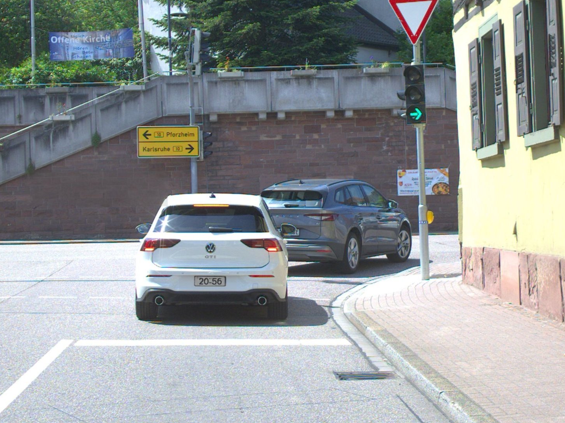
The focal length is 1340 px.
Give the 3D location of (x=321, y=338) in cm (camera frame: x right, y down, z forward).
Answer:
(39, 127, 1338)

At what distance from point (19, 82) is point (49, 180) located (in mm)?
8509

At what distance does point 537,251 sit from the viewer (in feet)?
47.6

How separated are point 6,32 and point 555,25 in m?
52.0

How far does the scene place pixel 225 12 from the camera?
50631 mm

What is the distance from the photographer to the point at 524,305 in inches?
595

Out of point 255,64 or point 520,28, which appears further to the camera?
point 255,64

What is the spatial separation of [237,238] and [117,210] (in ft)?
96.7

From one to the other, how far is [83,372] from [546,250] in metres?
5.56

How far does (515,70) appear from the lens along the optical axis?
15.3 m

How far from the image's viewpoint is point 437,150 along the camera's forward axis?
44.0 meters

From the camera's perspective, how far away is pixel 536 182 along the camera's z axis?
1446cm

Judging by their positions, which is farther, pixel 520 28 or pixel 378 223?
pixel 378 223

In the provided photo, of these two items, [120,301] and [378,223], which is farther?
[378,223]

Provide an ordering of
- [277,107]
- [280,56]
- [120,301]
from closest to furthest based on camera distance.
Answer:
[120,301] → [277,107] → [280,56]

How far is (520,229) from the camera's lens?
1552cm

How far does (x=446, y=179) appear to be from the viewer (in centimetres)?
4404

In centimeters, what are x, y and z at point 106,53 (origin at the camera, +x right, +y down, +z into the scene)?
(-664, -591, 5027)

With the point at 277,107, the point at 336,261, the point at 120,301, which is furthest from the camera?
the point at 277,107

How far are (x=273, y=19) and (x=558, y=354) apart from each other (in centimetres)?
3920

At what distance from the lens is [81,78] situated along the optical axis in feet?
166

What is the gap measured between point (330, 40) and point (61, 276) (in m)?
27.3

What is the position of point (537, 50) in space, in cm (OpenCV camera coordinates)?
(266, -167, 1395)
